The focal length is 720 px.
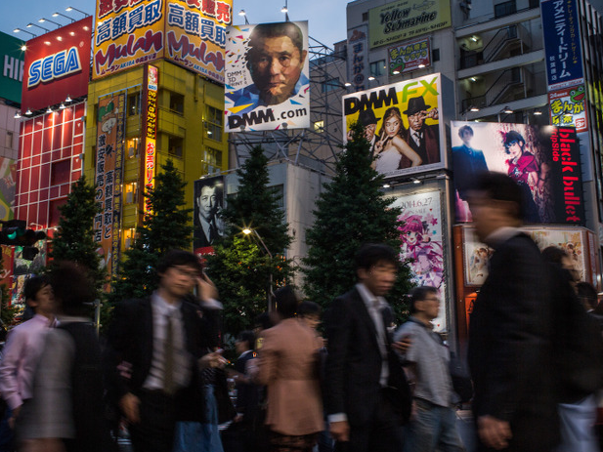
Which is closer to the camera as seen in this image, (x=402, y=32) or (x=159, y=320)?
(x=159, y=320)

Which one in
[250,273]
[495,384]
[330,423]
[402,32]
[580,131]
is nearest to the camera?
[495,384]

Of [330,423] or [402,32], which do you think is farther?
[402,32]

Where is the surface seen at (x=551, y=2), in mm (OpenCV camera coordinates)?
(13801, -12345, 38948)

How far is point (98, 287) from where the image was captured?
29905mm

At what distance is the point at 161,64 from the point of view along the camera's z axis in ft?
135

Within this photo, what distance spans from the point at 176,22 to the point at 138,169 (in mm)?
9142

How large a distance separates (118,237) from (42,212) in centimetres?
1090

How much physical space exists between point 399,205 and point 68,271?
31.5m

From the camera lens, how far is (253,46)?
3173 centimetres

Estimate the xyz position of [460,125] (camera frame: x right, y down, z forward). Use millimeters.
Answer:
(7691, -4859, 34385)

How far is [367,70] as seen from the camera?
4458 cm

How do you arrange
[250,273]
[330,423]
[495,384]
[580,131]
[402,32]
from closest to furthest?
[495,384] < [330,423] < [250,273] < [580,131] < [402,32]

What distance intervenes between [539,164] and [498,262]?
34.2 meters

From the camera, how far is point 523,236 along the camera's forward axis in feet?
8.43

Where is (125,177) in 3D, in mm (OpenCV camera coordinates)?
(-9545, -2662, 39401)

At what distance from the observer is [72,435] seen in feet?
9.47

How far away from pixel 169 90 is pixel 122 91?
2.65 meters

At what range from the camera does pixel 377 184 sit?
26.6 metres

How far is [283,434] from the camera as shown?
4175 mm

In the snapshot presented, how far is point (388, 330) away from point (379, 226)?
70.8 ft

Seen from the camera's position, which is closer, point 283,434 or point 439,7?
point 283,434

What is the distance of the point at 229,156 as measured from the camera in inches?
1790
